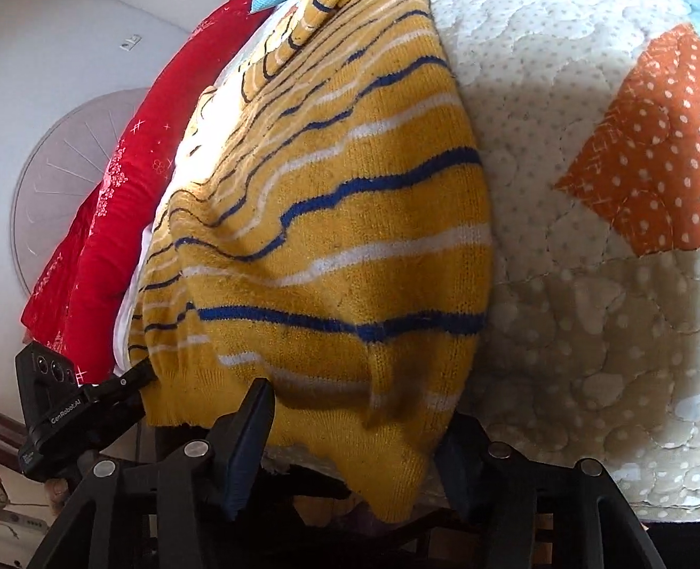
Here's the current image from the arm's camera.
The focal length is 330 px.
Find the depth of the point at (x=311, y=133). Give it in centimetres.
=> 12.4 cm.
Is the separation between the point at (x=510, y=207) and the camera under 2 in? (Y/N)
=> N.
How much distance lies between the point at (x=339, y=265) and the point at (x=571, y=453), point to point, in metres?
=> 0.089 m.
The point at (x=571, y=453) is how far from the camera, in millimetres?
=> 68 mm.
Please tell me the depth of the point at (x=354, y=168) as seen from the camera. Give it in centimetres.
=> 9.7 cm.
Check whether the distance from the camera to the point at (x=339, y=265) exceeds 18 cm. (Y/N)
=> N.
